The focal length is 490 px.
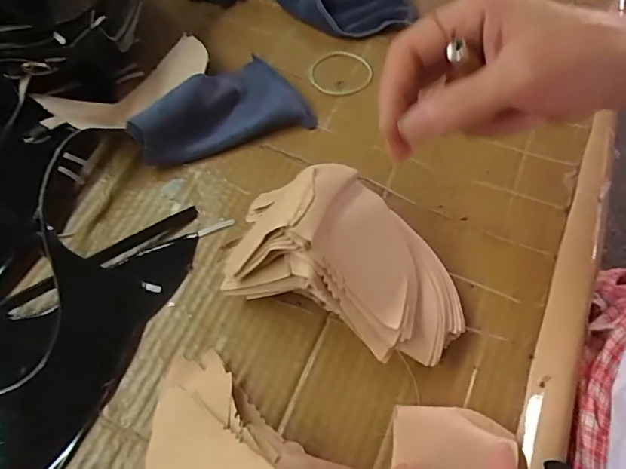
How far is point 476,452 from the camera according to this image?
0.929 ft

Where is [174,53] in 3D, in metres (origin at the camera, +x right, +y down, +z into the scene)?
(-0.126, -0.165, 0.441)

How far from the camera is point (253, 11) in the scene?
496mm

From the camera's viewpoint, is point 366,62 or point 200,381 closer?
point 200,381

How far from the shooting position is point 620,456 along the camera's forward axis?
0.246m

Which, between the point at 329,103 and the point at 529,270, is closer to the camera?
the point at 529,270

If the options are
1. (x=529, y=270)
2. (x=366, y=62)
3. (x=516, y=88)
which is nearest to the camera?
(x=516, y=88)

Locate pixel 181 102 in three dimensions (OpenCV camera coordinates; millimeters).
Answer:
(-107, -107, 394)

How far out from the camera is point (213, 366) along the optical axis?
12.78 inches

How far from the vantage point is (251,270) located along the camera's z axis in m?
0.301

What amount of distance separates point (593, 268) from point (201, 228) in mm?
292

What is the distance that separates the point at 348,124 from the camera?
42.2 centimetres

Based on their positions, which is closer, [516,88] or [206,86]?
[516,88]

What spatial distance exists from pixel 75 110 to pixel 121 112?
0.036 m

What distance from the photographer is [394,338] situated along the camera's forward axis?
287mm

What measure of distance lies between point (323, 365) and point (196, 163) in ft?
0.644

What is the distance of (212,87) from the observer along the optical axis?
41.5 cm

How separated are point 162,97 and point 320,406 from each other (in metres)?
0.280

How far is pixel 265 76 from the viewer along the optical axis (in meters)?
0.443

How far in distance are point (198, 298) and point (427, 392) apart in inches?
6.70

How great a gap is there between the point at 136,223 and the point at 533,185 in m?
0.313

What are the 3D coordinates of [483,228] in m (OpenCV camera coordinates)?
(0.128, -0.004, 0.365)

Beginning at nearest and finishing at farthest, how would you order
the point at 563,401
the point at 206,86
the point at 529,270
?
the point at 563,401 < the point at 529,270 < the point at 206,86
